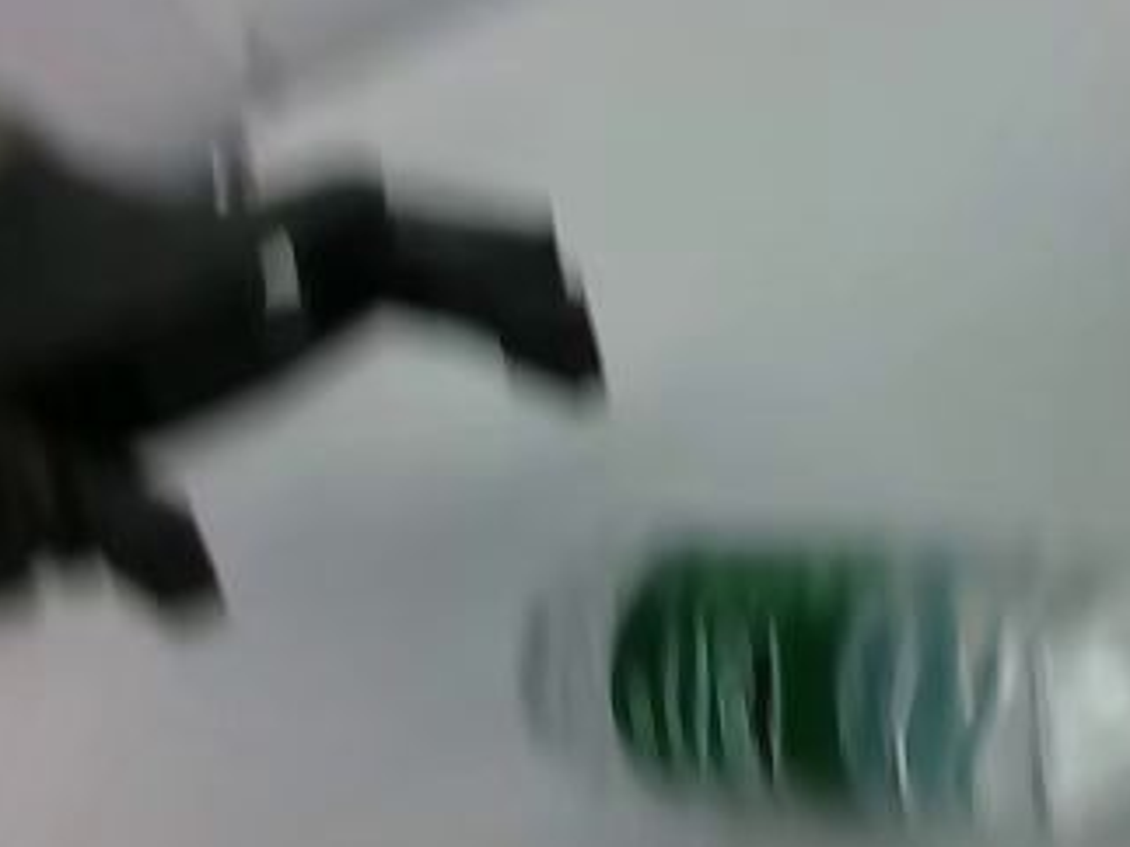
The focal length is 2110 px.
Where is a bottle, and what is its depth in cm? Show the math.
Location: (1005, 691)
Edge pixels: (960, 828), (978, 552)
Span in pixels = √((978 - 960)² + (828 - 552)²) = 277 px
Real span ≈ 5.1 cm
Depth = focal length × real span / span in pixels = 2110 × 5.1 / 277 = 38.8 cm
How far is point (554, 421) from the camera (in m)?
0.588
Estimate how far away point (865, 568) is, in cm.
40.3
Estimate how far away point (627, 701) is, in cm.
41.8
